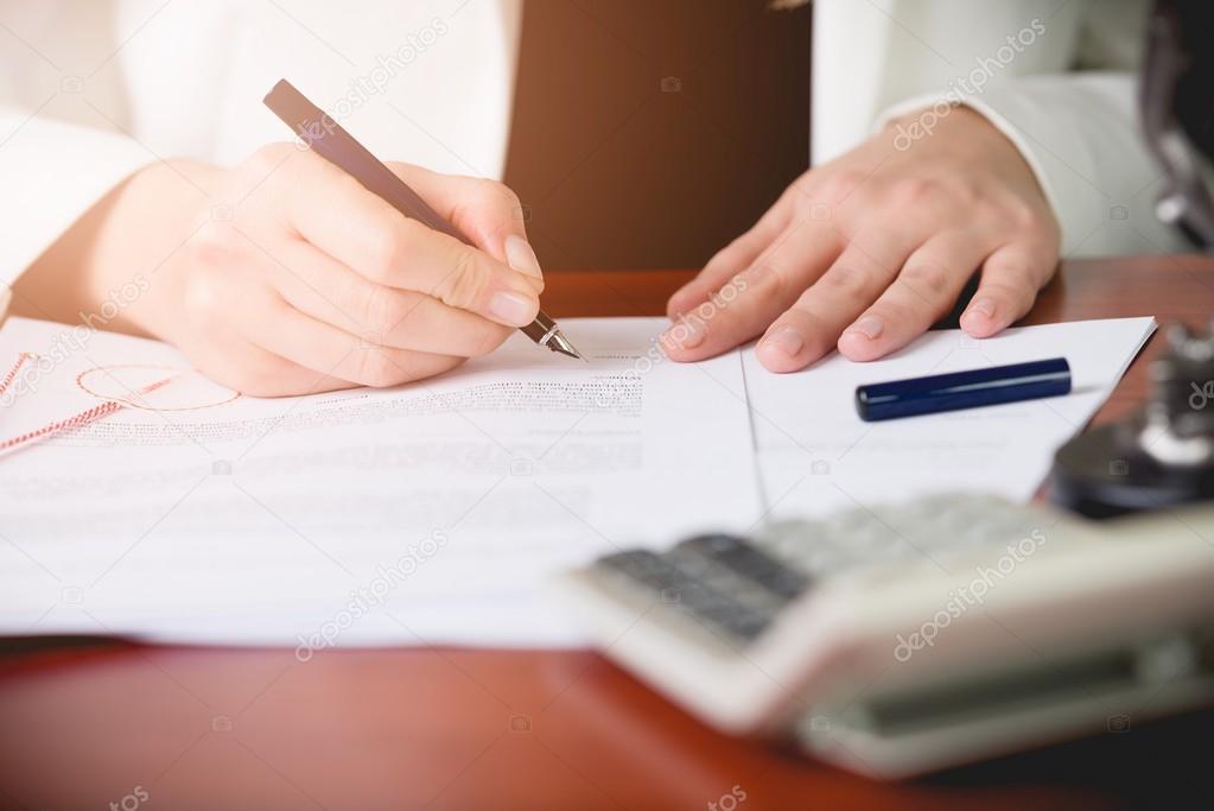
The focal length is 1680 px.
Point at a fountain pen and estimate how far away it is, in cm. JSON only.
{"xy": [381, 183], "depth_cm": 50.8}
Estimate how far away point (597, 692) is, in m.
0.360
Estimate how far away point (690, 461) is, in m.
0.437
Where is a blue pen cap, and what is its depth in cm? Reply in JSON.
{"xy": [963, 390], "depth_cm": 45.8}
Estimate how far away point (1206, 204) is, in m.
0.445
